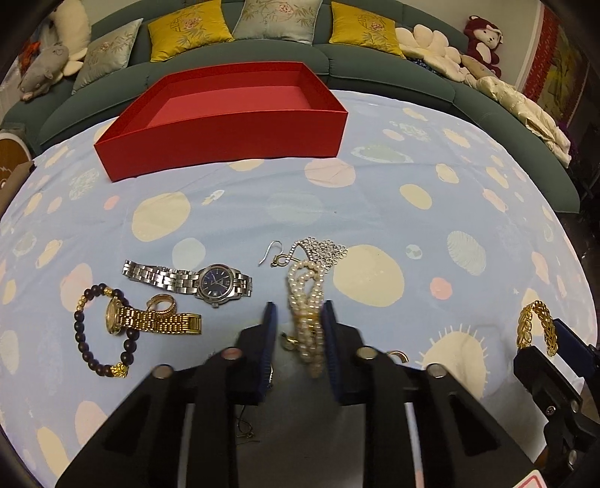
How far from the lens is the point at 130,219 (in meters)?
0.152

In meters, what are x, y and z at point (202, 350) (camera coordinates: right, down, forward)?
(-0.053, 0.053, 0.110)

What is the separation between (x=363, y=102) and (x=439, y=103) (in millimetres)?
885

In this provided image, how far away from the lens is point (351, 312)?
0.131 metres

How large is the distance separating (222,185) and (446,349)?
0.206m

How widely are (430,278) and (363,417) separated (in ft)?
0.341

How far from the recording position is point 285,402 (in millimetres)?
101

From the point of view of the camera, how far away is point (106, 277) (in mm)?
123

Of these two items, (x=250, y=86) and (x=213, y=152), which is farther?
(x=250, y=86)

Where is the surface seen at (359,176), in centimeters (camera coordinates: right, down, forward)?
(5.3, -6.9, 19.9)

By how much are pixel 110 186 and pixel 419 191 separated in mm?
312

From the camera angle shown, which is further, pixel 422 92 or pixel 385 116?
pixel 422 92

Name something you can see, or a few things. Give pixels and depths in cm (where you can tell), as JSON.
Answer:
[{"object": "empty red box", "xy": [233, 116], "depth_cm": 15.9}, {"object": "dark bead bracelet", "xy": [101, 330]}, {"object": "hook earring", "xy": [279, 258], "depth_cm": 14.6}, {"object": "pearl bracelet", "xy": [306, 300]}, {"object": "gold watch", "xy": [150, 319], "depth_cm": 10.9}, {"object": "silver watch", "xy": [191, 280], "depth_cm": 12.8}]

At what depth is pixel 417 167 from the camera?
223 millimetres

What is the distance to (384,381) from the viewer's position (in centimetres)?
6.3

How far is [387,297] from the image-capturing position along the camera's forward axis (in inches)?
5.42

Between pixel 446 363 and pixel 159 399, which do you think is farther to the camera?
pixel 446 363

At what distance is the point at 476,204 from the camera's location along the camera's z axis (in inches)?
8.10
